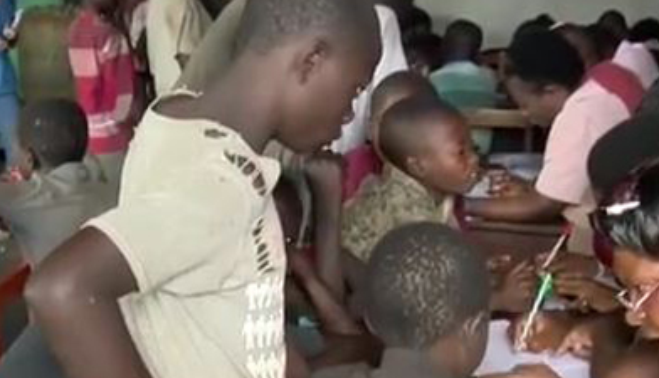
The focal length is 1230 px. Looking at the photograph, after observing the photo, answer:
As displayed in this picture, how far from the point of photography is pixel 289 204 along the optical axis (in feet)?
7.98

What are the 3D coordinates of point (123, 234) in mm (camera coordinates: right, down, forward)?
(-192, 42, 1141)

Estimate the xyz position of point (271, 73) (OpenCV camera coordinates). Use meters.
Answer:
(-0.06, -0.12, 1.28)

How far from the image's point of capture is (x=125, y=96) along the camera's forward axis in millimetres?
5709

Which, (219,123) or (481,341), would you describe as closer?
(219,123)

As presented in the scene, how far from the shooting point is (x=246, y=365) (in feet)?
4.34

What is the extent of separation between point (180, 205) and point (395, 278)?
22.4 inches

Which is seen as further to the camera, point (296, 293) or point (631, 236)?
point (296, 293)

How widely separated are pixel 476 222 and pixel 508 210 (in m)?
0.09

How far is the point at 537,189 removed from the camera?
335 centimetres

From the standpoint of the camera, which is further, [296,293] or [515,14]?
[515,14]

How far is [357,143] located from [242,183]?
2623 mm

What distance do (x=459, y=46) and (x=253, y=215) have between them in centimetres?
525

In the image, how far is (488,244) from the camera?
3108 mm

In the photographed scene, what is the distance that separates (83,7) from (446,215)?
3.93m

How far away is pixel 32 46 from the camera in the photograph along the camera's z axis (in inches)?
341

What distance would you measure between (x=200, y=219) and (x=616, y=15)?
6.63 meters

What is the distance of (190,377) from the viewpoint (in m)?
1.29

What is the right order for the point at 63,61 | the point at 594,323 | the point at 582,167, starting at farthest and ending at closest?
the point at 63,61, the point at 582,167, the point at 594,323

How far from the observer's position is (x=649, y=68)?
179 inches

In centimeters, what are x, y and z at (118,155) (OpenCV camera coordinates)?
(-85, -14, 495)

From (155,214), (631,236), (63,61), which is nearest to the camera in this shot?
(155,214)

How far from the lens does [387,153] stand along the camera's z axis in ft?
9.11
